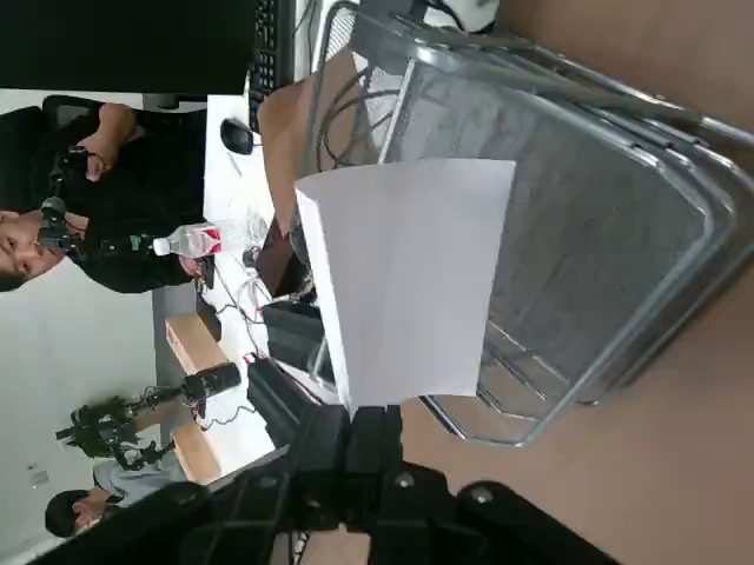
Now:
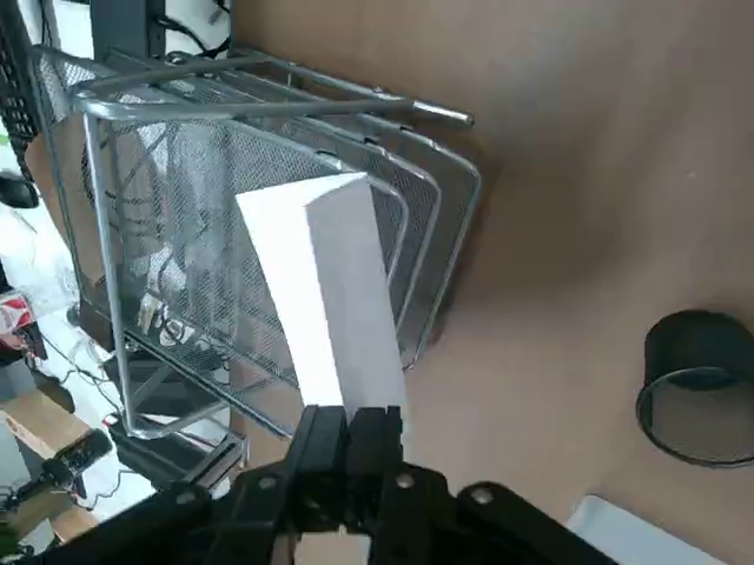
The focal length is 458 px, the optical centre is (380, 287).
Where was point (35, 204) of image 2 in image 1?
[249, 151]
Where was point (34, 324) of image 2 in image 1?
[213, 256]
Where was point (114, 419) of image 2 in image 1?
[253, 359]
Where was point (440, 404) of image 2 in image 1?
[604, 454]
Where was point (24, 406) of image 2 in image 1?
[182, 324]
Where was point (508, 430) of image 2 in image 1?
[685, 513]
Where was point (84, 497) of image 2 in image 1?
[202, 417]
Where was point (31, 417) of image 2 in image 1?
[185, 334]
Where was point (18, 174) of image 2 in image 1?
[244, 123]
